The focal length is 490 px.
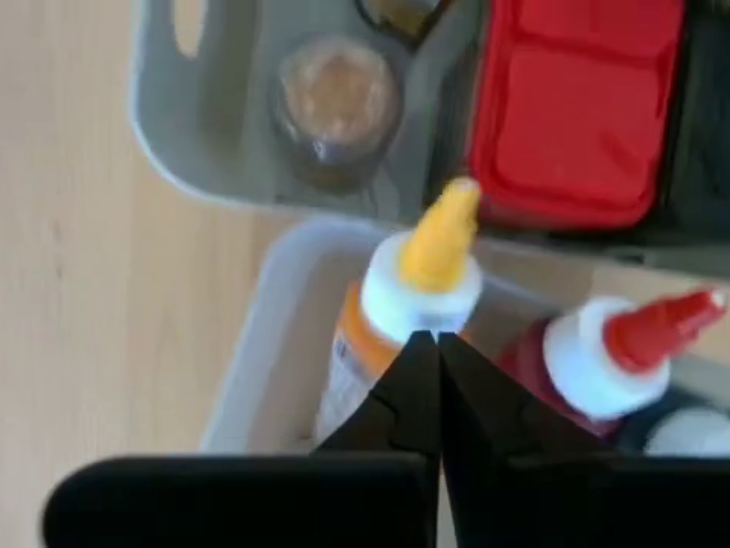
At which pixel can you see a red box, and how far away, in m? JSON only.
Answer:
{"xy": [584, 107], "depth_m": 0.117}

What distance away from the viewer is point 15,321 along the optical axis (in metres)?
0.20

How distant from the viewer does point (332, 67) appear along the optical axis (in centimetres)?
13.9

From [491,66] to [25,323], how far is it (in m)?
0.20

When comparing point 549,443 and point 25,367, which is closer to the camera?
point 549,443

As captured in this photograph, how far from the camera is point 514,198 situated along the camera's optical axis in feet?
0.39

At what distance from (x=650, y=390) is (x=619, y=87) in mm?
74

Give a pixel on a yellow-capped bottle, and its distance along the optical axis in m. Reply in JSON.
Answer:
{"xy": [417, 289], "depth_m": 0.118}

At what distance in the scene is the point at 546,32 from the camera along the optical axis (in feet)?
0.38

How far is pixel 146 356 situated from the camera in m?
0.20

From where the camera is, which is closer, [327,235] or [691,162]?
[691,162]

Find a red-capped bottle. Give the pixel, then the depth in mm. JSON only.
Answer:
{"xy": [615, 358], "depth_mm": 111}

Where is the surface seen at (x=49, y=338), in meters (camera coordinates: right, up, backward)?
(-0.123, -0.025, -0.199)

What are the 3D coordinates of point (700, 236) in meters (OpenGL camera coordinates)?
(0.087, 0.010, -0.123)

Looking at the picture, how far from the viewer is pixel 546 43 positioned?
0.12m

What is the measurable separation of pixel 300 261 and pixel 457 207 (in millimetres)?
109

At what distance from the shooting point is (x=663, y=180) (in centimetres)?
12.1

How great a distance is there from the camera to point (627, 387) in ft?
0.37

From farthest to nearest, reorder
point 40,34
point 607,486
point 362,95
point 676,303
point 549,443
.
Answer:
point 40,34 → point 362,95 → point 676,303 → point 549,443 → point 607,486

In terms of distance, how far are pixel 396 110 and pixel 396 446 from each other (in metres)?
0.11
